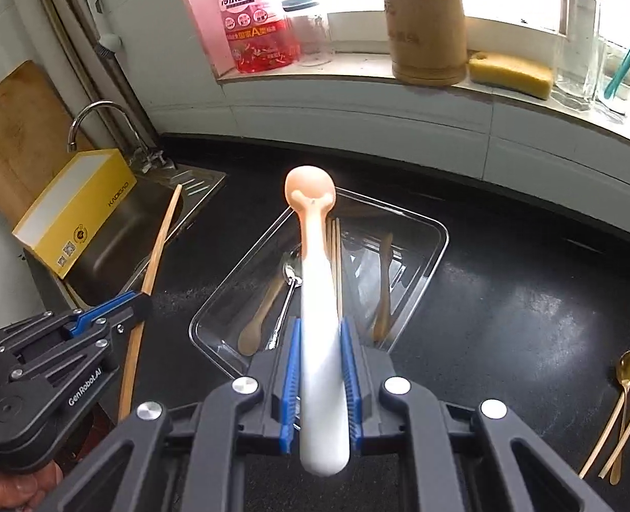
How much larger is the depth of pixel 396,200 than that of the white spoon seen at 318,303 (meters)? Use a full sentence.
Measured from the camera, pixel 396,200 sits behind the white spoon seen at 318,303 by 0.309 m.
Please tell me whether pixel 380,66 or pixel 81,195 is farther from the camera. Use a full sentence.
Between pixel 380,66 and pixel 81,195, the one lying at greater depth is pixel 81,195.
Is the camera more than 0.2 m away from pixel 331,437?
no
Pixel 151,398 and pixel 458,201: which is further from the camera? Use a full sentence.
Between pixel 151,398 and pixel 458,201, the greater distance from the camera belongs to pixel 458,201.
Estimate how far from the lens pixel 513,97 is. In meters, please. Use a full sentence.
The distance from the camera to pixel 513,97 comes out to 0.263 m.
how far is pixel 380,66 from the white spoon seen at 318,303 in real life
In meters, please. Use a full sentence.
The actual distance between the white spoon seen at 318,303 and pixel 380,66 is close to 0.365 m.
